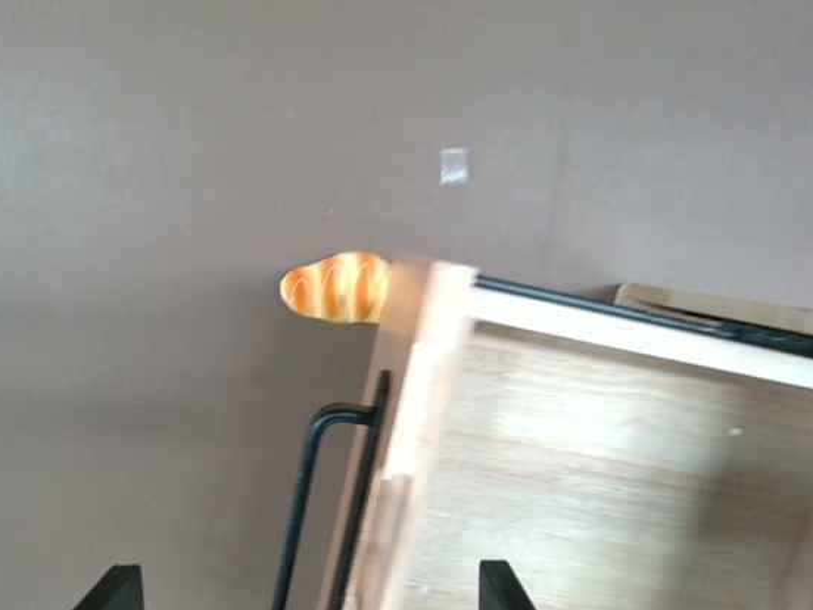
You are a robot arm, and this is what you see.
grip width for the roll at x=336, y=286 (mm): 58
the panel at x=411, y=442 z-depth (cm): 23.5
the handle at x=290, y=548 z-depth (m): 0.298
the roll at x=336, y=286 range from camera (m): 0.492
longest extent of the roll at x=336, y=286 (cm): 9.4
